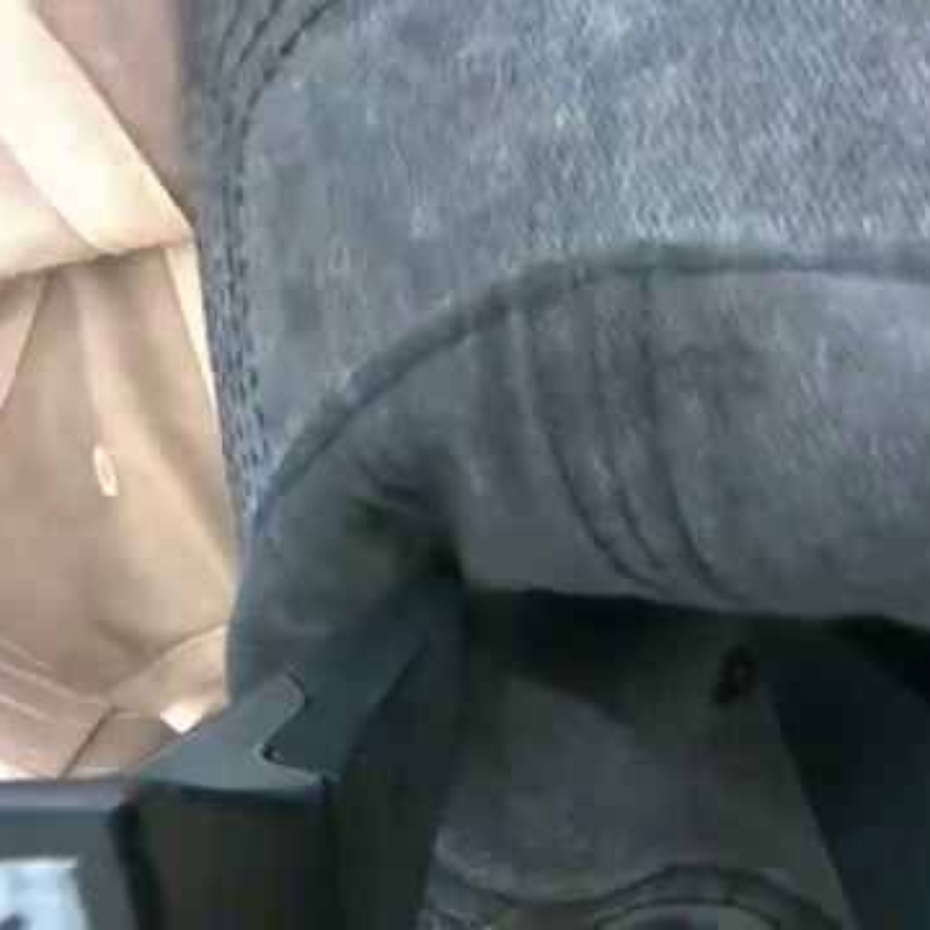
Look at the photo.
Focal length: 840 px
[request] how much do we translate the arm in the plane at right angles to the fingers to target the dark grey hat at pixel (758, 233)
Answer in a sentence.
[reply] Getting the TCP in line with the dark grey hat at pixel (758, 233) takes 0.7 centimetres to the right and 4.9 centimetres up.
